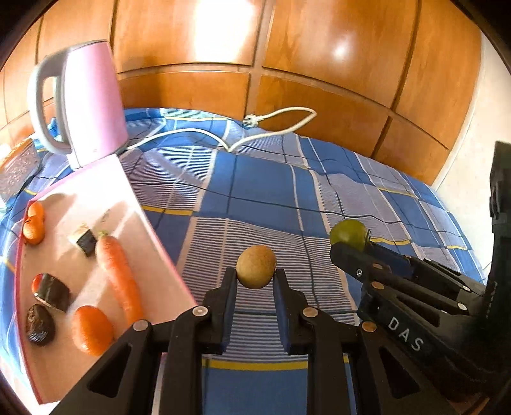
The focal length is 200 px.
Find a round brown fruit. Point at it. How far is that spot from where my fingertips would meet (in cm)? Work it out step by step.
Where the fingertips would meet: at (252, 273), depth ~ 13.1 cm
Round brown fruit: at (256, 266), depth ~ 11.1 cm
Ahead = object depth - fingertip depth = 11.1 - 13.1 = -2.0 cm
Right of the fingertips ~ 0.2 cm
Down from the fingertips ~ -0.9 cm
Straight-line distance = sqrt(ahead**2 + right**2 + down**2) = sqrt((-2.0)**2 + 0.2**2 + (-0.9)**2) = 2.2 cm
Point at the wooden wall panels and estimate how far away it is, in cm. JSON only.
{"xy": [319, 64], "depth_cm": 32.3}
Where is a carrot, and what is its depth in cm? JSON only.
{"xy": [118, 274], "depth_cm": 12.9}
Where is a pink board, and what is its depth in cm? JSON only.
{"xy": [105, 191], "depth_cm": 22.3}
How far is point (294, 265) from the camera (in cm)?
20.1
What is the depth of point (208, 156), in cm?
30.3
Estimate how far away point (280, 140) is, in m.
0.398
